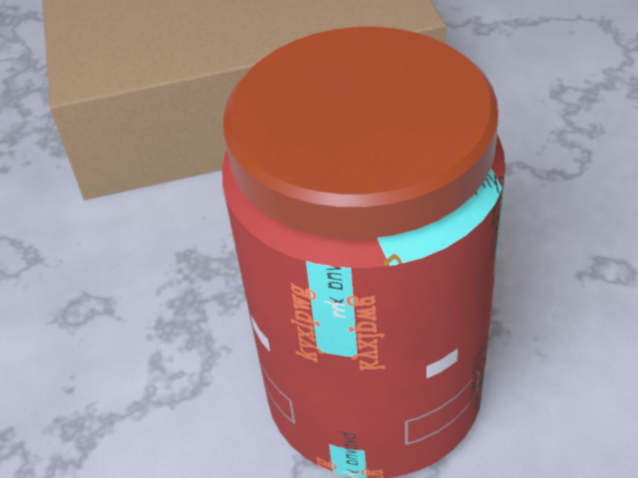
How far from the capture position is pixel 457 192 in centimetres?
22.2

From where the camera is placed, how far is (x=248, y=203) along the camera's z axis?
0.780 feet

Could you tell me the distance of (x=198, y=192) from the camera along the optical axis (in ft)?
1.339

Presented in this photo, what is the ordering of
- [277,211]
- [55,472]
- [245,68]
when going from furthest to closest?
[245,68], [55,472], [277,211]

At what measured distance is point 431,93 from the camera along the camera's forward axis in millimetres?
237

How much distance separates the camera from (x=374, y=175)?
218 mm

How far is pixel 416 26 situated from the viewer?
38.9 cm

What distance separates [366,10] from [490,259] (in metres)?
0.180

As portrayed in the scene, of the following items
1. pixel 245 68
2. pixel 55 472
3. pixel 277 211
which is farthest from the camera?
pixel 245 68

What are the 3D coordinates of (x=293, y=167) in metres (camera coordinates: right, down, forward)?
(-0.006, -0.017, 0.222)

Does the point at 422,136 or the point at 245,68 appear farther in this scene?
the point at 245,68

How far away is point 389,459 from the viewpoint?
0.966 ft

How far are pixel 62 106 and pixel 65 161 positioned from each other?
2.42 inches

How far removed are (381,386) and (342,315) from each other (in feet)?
0.113

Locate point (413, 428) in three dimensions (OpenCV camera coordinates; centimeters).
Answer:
(2.9, 5.8, 28.4)

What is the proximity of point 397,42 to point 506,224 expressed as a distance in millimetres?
149

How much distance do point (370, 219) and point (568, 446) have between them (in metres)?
0.140

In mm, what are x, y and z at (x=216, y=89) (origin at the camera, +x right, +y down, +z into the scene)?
(-42, -62, 383)

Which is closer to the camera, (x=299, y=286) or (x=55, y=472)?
(x=299, y=286)

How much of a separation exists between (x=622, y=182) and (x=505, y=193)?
1.94 inches

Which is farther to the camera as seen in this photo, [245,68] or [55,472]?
[245,68]

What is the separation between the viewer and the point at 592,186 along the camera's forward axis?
39.3 cm

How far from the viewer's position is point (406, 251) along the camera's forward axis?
22.6cm
